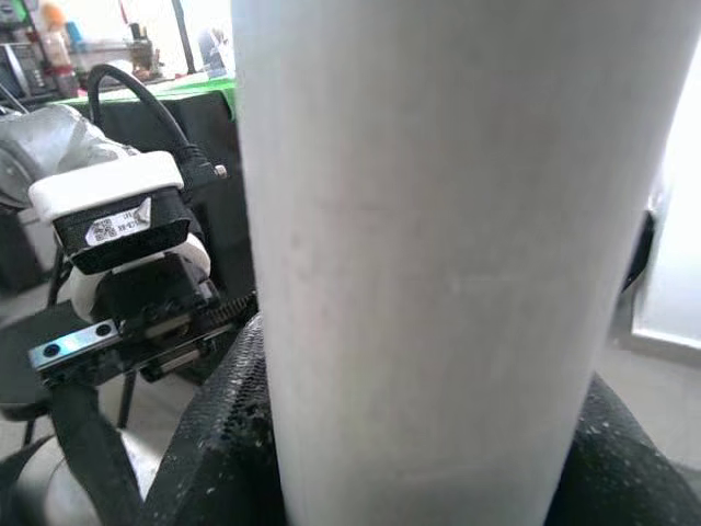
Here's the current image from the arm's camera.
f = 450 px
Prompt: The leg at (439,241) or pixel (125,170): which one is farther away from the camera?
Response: pixel (125,170)

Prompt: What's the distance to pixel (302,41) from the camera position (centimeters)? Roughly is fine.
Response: 4 centimeters

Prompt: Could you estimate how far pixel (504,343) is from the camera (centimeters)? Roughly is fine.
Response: 5 centimeters

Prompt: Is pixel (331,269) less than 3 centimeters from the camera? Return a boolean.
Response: false

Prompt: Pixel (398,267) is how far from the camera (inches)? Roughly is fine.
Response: 2 inches

